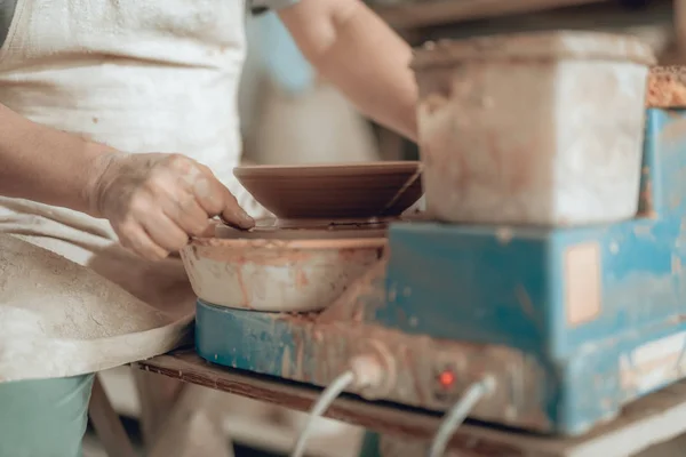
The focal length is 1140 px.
(1) Can I get the width of the white clay-covered box at 532,128?
[1] 19.0 centimeters [2] 12.1 centimeters [3] 7.7 centimeters
Solution: 1
(2) Looking at this photo, is the brown clay plate at 334,189 or the white clay-covered box at 532,128 farther from where the picture was taken?
[1] the brown clay plate [2] the white clay-covered box
Solution: 1
(3) What does the brown clay plate at 334,189 measure lengthwise?
[1] 19.5 centimeters [2] 8.9 centimeters [3] 1.9 centimeters [4] 4.1 centimeters
Solution: 1
